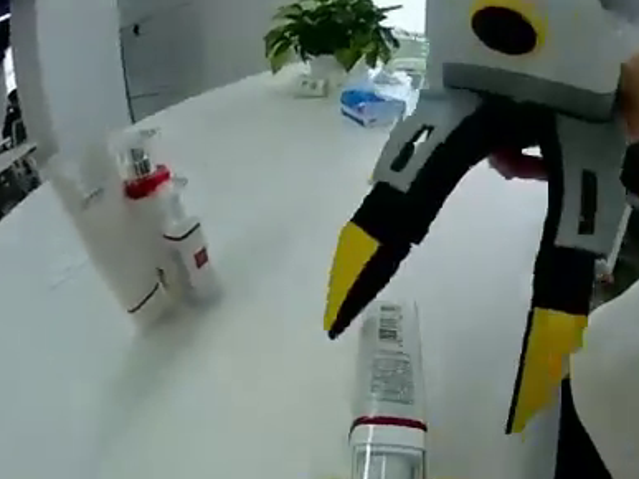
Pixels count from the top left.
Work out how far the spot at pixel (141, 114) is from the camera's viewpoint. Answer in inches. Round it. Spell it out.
One hundred twenty-one inches
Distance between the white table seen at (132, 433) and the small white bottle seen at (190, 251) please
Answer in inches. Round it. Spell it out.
Six inches
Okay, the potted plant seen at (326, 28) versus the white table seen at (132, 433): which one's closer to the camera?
The white table
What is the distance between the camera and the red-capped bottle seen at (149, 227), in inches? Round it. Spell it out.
Eleven inches
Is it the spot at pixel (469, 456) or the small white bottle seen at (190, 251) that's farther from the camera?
The small white bottle seen at (190, 251)
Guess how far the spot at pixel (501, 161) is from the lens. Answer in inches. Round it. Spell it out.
Six inches
